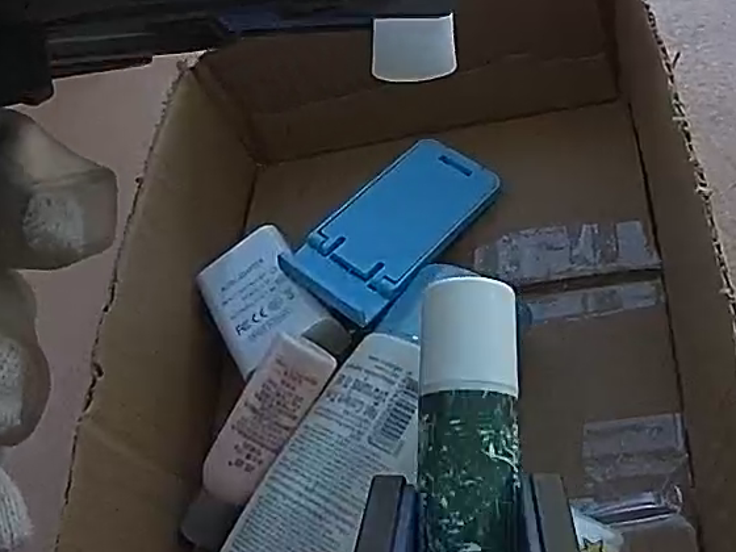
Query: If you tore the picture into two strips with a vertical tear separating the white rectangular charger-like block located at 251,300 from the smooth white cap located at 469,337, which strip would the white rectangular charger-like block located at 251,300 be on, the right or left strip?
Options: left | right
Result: left
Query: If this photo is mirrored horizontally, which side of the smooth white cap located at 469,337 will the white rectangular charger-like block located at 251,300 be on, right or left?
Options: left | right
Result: right
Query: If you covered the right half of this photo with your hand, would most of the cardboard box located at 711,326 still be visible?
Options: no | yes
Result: no
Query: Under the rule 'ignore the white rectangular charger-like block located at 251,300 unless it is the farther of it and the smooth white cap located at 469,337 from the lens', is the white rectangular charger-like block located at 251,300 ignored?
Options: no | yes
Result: no
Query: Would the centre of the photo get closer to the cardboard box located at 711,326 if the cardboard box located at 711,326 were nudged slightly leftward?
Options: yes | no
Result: yes
